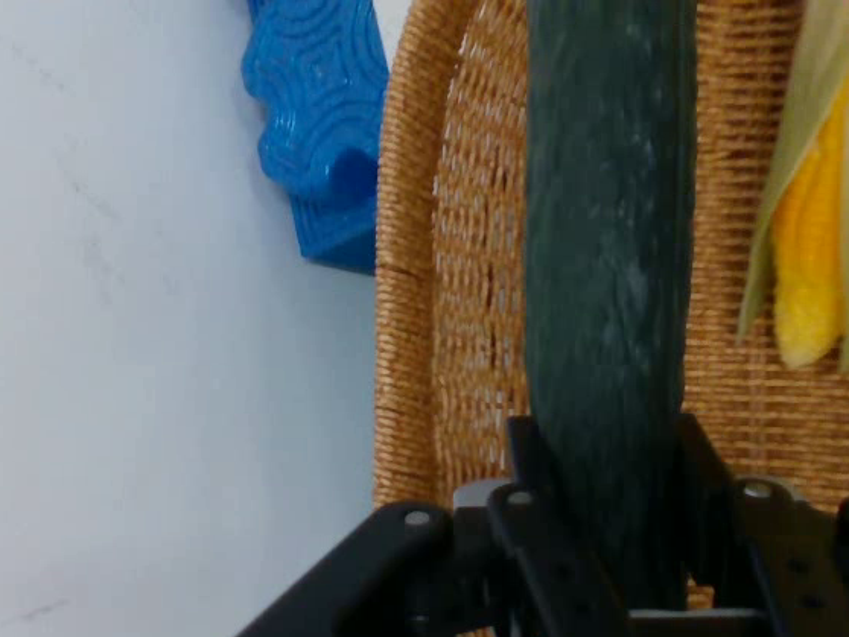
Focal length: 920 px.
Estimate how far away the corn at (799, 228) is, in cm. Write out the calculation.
True size ≈ 1.9 cm
Edges: (772, 228), (840, 229)
Size in the image = √((840 − 772)² + (229 − 228)²) = 68 px
Distance = focal length × true size ÷ size in the image = 920 × 1.9 ÷ 68 = 25.7 cm
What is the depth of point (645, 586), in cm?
16.8
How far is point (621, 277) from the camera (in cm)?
15.8
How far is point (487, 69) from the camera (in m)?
0.310
